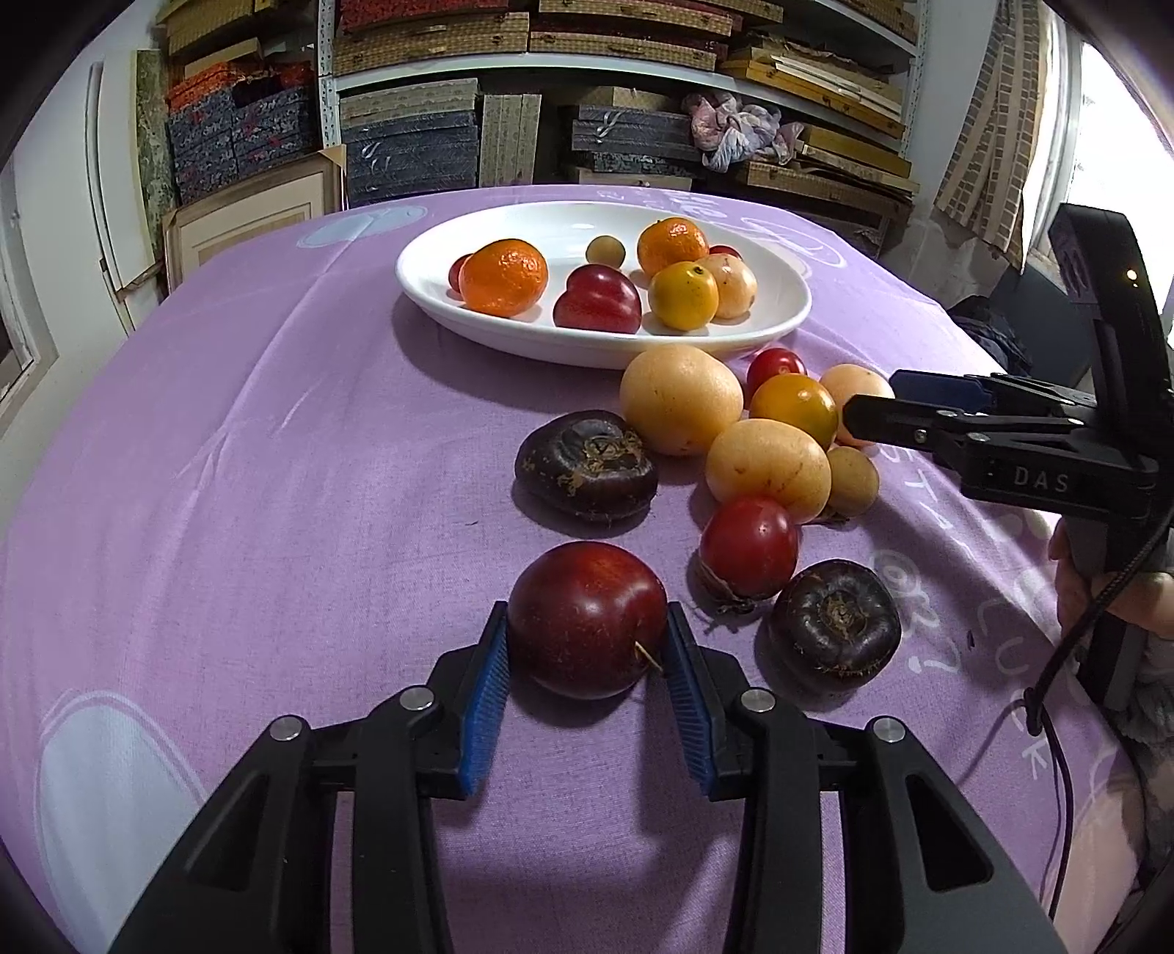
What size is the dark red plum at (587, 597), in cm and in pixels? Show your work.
Actual size ≈ 3.9 cm
Endpoints: (582, 700), (591, 541)
Size in the image = √((591 - 582)² + (700 - 541)²) = 159 px
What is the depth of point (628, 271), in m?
0.294
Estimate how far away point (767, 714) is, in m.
0.071
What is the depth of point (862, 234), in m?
1.187
